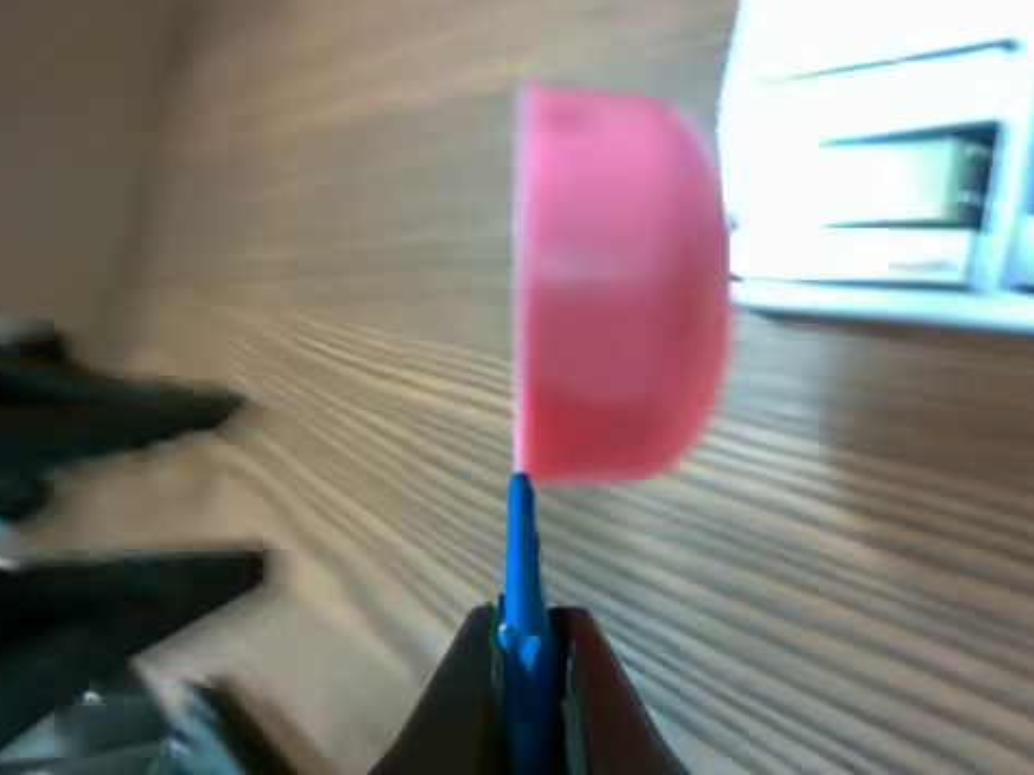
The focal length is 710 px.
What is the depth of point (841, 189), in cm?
18.0
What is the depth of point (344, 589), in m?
0.35
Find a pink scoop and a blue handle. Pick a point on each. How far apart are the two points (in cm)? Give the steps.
Pink scoop: pixel (620, 209), depth ≈ 9.7 cm
Blue handle: pixel (524, 632), depth ≈ 8.0 cm
Gap across the image ≈ 5.4 cm
Depth gap = 9.7 - 8.0 = 1.7 cm
Distance = √(gap across the image² + depth gap²) = √(5.4² + 1.7²) = 5.7 cm
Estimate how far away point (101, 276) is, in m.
0.70
